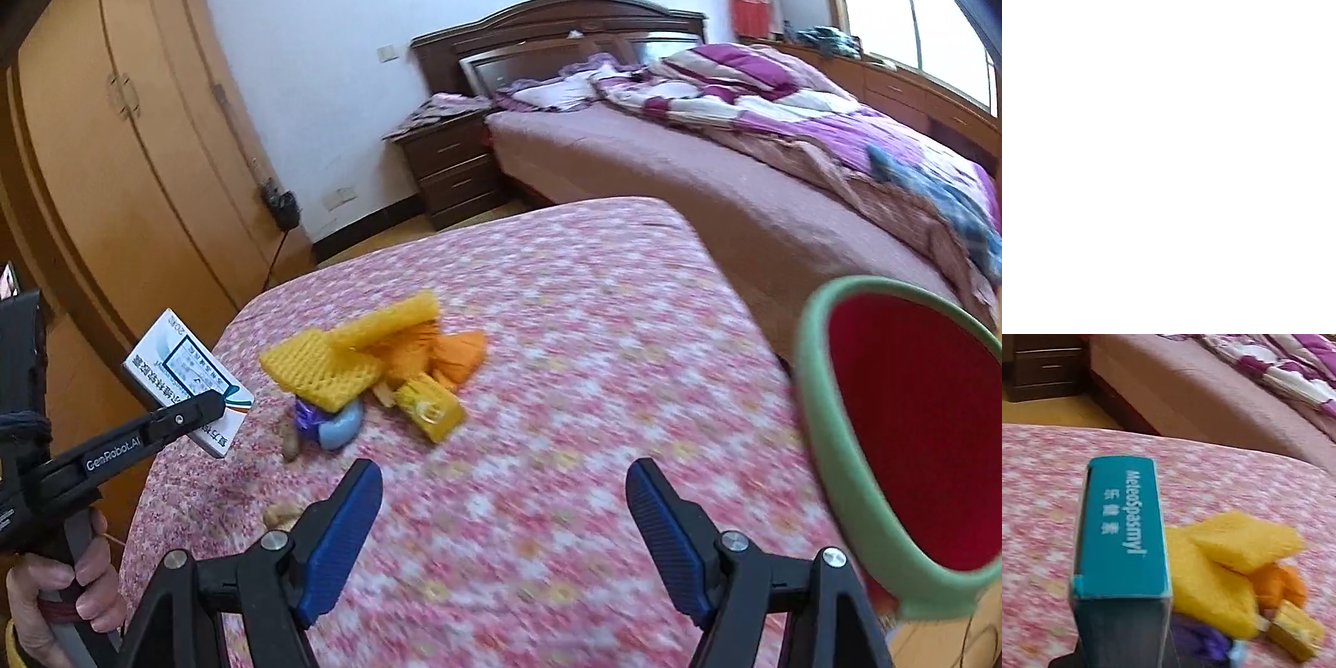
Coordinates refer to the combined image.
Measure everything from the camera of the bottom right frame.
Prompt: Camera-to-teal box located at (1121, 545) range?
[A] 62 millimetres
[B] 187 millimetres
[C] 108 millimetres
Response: [A] 62 millimetres

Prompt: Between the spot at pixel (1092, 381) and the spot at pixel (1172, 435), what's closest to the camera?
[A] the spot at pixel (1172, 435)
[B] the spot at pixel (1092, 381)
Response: [A] the spot at pixel (1172, 435)

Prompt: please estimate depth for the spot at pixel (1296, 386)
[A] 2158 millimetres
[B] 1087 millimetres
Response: [B] 1087 millimetres

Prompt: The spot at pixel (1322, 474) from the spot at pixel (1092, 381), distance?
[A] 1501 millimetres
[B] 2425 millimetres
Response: [A] 1501 millimetres

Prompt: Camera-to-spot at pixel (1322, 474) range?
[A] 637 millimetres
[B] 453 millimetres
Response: [B] 453 millimetres

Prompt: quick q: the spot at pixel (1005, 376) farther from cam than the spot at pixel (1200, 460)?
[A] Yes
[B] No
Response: [A] Yes

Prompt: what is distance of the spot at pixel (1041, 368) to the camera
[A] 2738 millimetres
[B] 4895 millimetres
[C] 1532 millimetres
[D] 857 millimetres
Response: [C] 1532 millimetres

